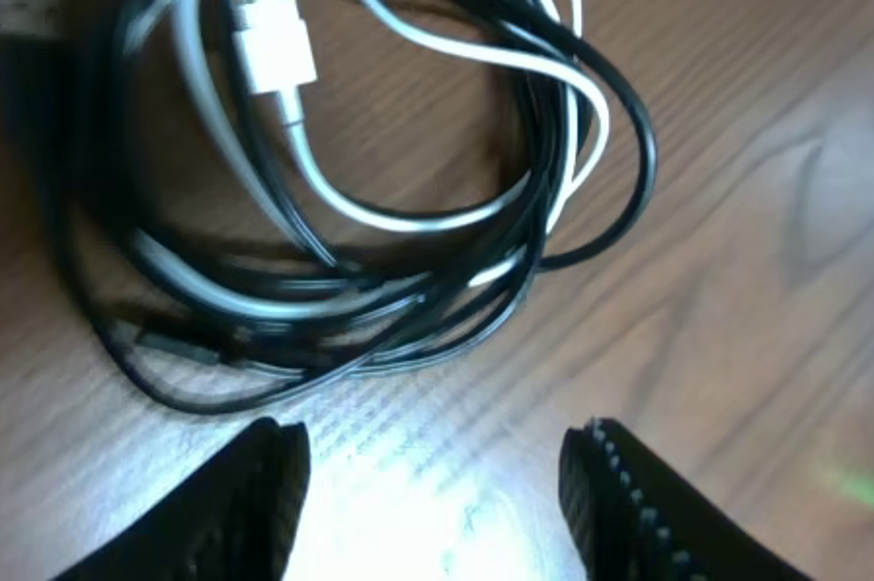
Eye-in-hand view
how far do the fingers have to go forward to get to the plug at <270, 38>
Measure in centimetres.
8.4 centimeters
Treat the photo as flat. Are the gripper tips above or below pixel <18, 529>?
Above
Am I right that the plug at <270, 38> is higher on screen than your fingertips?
Yes
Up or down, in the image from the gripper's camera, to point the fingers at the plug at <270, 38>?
Up
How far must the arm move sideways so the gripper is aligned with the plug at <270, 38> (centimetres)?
Left: 3.9 centimeters
